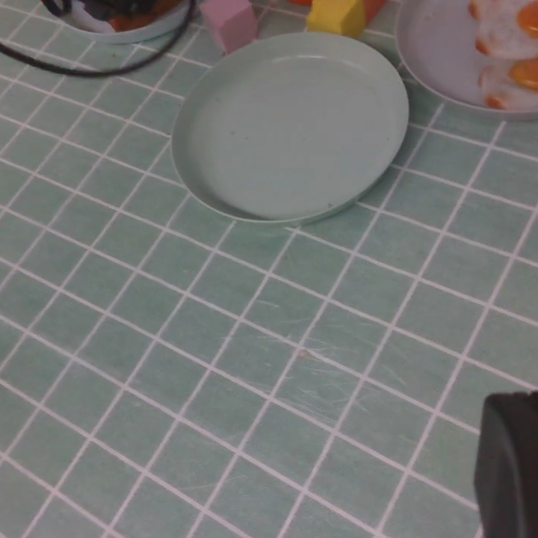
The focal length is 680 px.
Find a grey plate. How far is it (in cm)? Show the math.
Pixel: (294, 113)
Edge pixels: (174, 128), (406, 128)
Apparent span = 406 - 174 = 232 px
Real span ~ 18.5 cm
Distance from the camera = focal length * real span / apparent span = 680 * 18.5 / 232 = 54.2 cm
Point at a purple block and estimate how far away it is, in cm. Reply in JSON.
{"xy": [232, 23], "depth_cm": 57.4}
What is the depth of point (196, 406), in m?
0.452
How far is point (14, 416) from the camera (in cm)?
48.2
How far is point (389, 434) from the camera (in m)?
0.412
